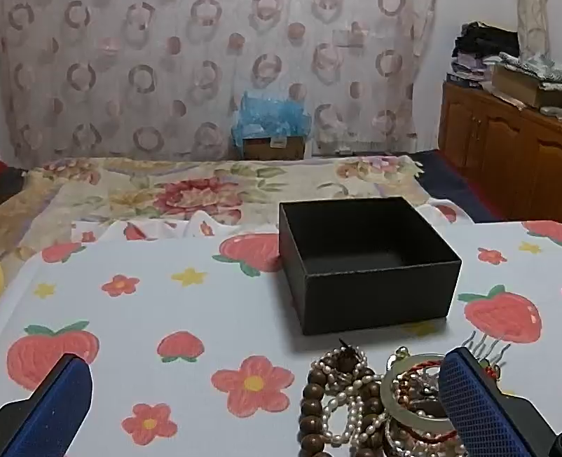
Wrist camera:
deeper object, the spot at pixel (x=173, y=62) vs the spot at pixel (x=331, y=379) = the spot at pixel (x=173, y=62)
the spot at pixel (x=21, y=57) camera range = 1.81 meters
the spot at pixel (x=256, y=55) z distance from camera = 2.06 meters
lens-to-spot at pixel (x=166, y=130) distance = 2.14 meters
straight-line distance the spot at pixel (x=173, y=62) to the spot at pixel (x=553, y=280) = 2.00 meters
estimated depth of the spot at pixel (x=553, y=280) = 0.39 meters
the spot at pixel (x=339, y=429) depth value = 0.25 meters
